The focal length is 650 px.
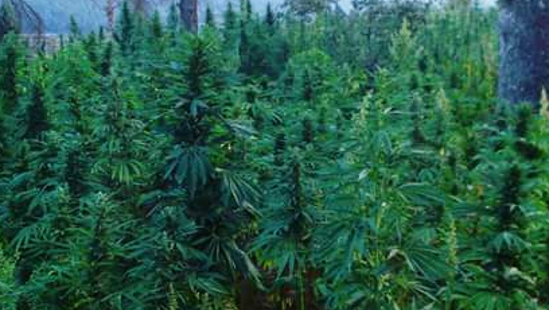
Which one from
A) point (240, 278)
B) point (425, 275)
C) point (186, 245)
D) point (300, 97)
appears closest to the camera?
point (425, 275)

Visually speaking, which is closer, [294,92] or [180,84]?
[180,84]

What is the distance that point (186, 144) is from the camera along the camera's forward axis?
3.28 meters

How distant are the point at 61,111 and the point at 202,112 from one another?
5.50 ft

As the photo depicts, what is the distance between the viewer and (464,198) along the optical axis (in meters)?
4.17

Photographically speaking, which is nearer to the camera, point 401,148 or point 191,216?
point 401,148

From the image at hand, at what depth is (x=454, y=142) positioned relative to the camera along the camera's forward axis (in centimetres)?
453

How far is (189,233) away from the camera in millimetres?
3073

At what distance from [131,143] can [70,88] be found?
158 cm

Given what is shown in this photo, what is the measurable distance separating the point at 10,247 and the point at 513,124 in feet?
10.1

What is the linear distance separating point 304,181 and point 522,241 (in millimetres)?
1048

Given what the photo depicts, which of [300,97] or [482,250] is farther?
[300,97]

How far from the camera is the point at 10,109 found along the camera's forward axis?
519 cm

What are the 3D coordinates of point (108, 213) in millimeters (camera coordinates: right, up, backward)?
(-725, -255, -2797)

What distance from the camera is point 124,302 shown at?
9.32 ft

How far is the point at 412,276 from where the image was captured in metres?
2.76

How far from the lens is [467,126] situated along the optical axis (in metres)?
6.16

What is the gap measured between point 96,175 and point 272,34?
5.45 metres

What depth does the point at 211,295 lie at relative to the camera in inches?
123

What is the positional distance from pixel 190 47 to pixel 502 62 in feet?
16.9

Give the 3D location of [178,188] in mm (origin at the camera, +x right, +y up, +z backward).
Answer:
(-504, -172, -3385)

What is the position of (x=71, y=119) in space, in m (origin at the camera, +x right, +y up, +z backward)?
(-1.35, 0.24, -4.29)

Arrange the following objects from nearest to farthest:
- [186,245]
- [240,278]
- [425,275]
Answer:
[425,275] → [186,245] → [240,278]
